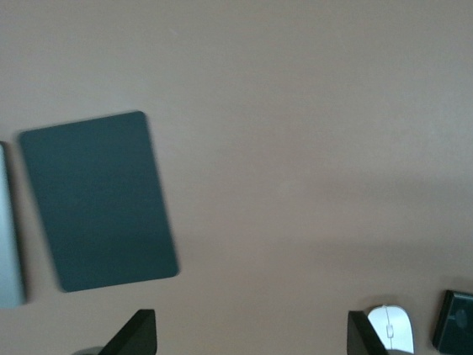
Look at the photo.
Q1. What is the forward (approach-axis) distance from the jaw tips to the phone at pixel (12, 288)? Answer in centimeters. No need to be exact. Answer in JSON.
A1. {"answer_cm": 24}

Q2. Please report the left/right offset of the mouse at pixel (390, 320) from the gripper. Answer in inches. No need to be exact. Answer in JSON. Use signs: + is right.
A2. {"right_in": 6}

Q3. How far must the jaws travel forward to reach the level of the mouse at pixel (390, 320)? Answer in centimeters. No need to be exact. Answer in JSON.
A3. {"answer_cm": 23}

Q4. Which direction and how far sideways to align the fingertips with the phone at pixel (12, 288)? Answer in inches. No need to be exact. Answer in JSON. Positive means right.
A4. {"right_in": -13}

